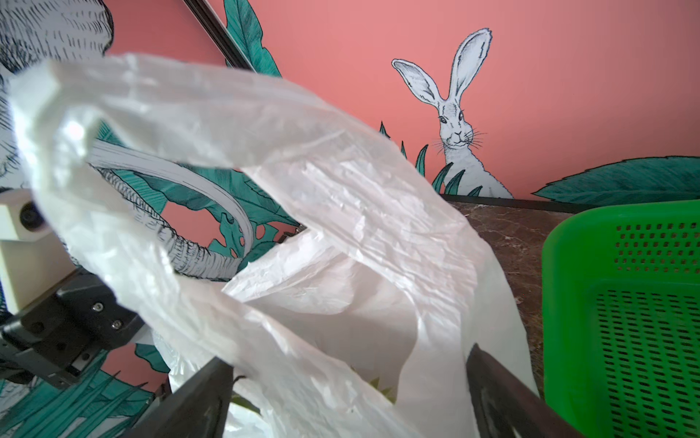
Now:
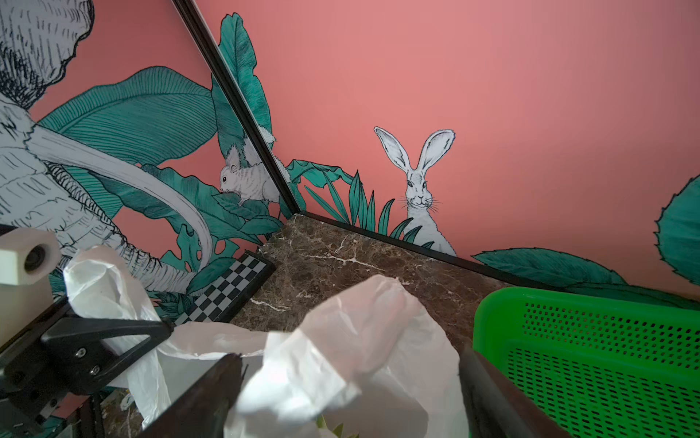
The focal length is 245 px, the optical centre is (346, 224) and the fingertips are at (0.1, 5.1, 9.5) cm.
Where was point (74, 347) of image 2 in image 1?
[89, 302]
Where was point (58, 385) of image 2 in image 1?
[86, 340]
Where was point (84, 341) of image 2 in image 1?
[96, 294]
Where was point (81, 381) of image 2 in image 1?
[106, 335]
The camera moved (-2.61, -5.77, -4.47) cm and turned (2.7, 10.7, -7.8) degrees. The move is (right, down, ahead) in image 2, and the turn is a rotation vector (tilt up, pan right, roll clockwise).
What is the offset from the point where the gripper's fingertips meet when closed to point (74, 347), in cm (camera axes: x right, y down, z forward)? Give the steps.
Same point in image 1: (89, 302)
Lens distortion: small
Without the rotation = (89, 302) rotated by (-2.7, -10.7, 7.8) degrees = (-51, 288)
Shift in x = -51 - 74 = -125 px
Pixels from centre = -51 - 346 = -397 px
Depth = (focal length * move right - pixels from centre * move ahead) / shift = (245 * (-2.61) - (-397) * (-4.47)) / (-125) = (-639.45 - 1774.59) / (-125) = -2414.04 / (-125) = 19.3 cm
Right of the camera: about -21.5 cm
Down from the camera: about 9.0 cm
From the fingertips = (right, down, depth) - fingertips = (-21.5, 9.0, 19.3) - (0.1, 5.1, 9.5) = (-21.6, 3.9, 9.8) cm
Between the fingers? no
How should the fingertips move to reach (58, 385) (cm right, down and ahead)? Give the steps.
Same point in image 1: (86, 340)
Lens distortion: small
Without the rotation = (86, 340) rotated by (-2.7, -10.7, 7.8) degrees = (-67, 338)
Shift in x = -67 - 58 = -125 px
Pixels from centre = -67 - 346 = -413 px
Depth = (focal length * move right - pixels from centre * move ahead) / shift = (245 * (-2.61) - (-413) * (-4.47)) / (-125) = (-639.45 - 1846.11) / (-125) = -2485.56 / (-125) = 19.9 cm
Right of the camera: about -23.5 cm
Down from the camera: about 12.2 cm
From the fingertips = (right, down, depth) - fingertips = (-23.5, 12.2, 19.9) - (0.1, 5.1, 9.5) = (-23.6, 7.1, 10.4) cm
Between the fingers? no
